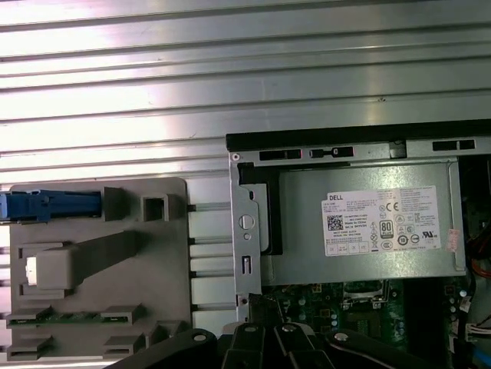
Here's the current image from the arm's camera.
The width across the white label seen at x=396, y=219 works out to 4.1 cm.
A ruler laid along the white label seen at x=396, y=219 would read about 7.7 cm.
